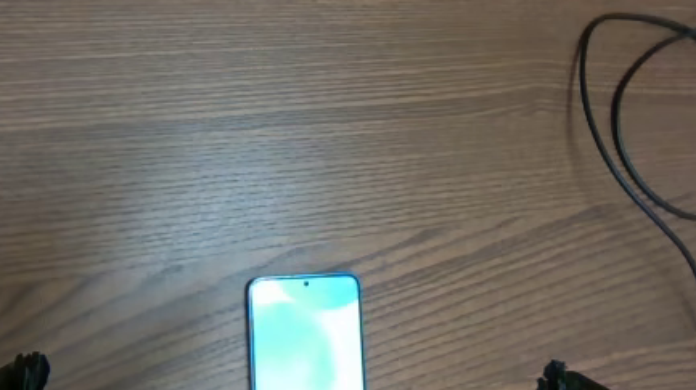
Question: Quick check: how far is the spot at pixel (x=429, y=211) from the phone seen at (x=307, y=385) (inches)? Digits only.
Answer: 5.9

Question: What's the depth to the phone seen at (x=307, y=385) (inches)? Digits only.
Answer: 12.8

Question: Of the spot at pixel (x=143, y=288) and the spot at pixel (x=429, y=211), which is a longer way from the camera?
Answer: spot at pixel (x=429, y=211)

Question: From where the camera is, is the spot at pixel (x=601, y=174) the more distant one compared to the spot at pixel (x=359, y=222)? Write 1 for yes and 0 for no.
Answer: 1

Question: dist the spot at pixel (x=601, y=174) to the spot at pixel (x=143, y=288) (inches)? Digits only.
Answer: 14.7

Question: Which object has the greater depth, the spot at pixel (x=307, y=291) or the spot at pixel (x=568, y=130)?
Answer: spot at pixel (x=568, y=130)

